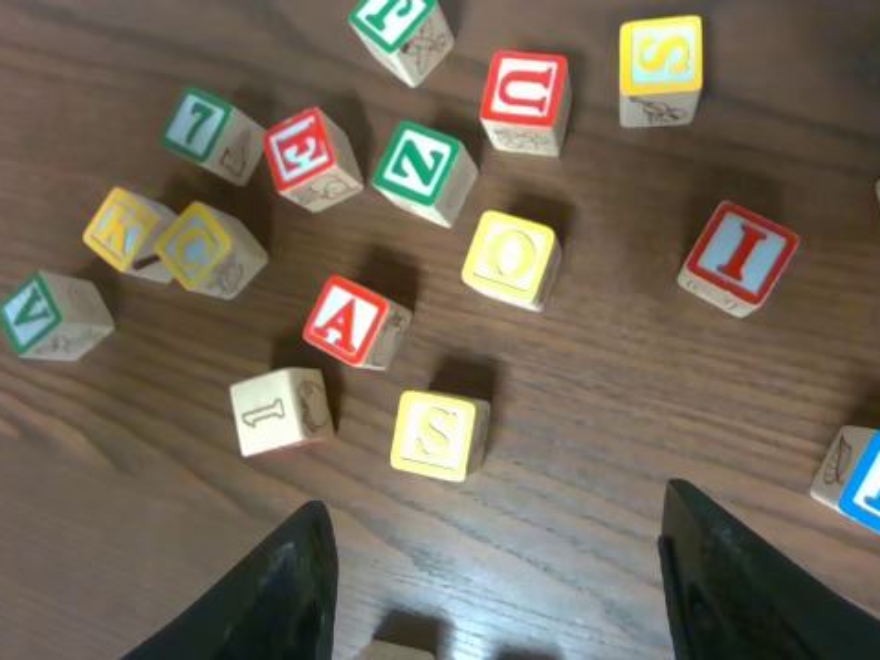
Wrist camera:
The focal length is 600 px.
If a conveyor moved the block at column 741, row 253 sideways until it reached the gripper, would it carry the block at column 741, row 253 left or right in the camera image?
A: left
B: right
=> A
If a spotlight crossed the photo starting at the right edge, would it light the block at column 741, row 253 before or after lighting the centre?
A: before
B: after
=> A
